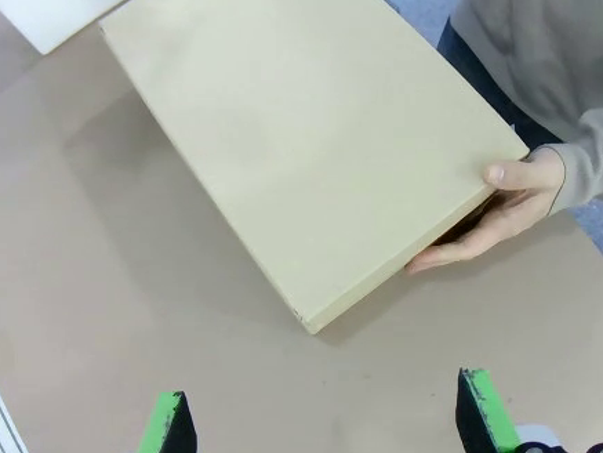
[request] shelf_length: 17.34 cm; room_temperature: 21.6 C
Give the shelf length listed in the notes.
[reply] 17.34 cm
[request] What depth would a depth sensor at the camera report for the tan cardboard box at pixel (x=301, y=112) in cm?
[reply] roughly 37.8 cm
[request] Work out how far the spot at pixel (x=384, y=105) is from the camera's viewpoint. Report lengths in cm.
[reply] roughly 37.4 cm
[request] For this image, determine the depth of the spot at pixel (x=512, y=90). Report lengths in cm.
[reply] roughly 59.4 cm
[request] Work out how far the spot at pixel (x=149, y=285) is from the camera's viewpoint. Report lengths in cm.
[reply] roughly 47.3 cm
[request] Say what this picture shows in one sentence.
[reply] A person in a grey sweatshirt holds a flat, pale tan box-like object at an angle over a light brown surface, with green-and-black gripper fingers at the bottom edge.
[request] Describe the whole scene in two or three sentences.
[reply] The camera looks down on a light brown surface, where a hand at the right grips a large, plain, pale tan box-like object. The person wears a grey long-sleeved top, and a bit of blue floor shows beyond the surface. Part of a white object is visible at the top left, and two green-and-black gripper fingers enter from the bottom.
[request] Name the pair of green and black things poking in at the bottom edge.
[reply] They are the fingers of a gripper.
